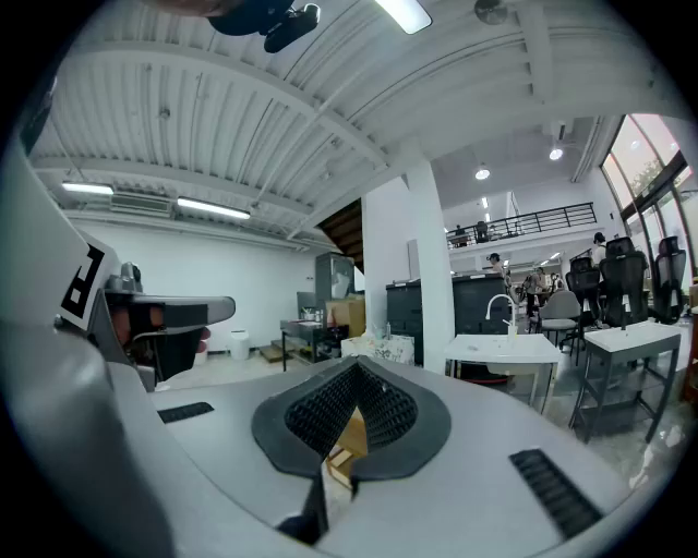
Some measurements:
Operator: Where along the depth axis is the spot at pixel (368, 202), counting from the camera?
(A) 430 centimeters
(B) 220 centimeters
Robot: B
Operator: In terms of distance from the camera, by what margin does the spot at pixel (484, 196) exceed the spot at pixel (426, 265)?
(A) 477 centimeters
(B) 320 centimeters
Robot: B
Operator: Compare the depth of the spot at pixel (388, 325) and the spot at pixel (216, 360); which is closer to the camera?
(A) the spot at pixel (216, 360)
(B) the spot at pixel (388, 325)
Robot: B
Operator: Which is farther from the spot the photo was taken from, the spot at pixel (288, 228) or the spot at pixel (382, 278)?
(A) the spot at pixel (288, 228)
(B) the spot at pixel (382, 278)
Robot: A
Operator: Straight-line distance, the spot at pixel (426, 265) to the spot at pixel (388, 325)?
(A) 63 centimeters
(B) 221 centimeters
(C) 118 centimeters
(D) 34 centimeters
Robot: A
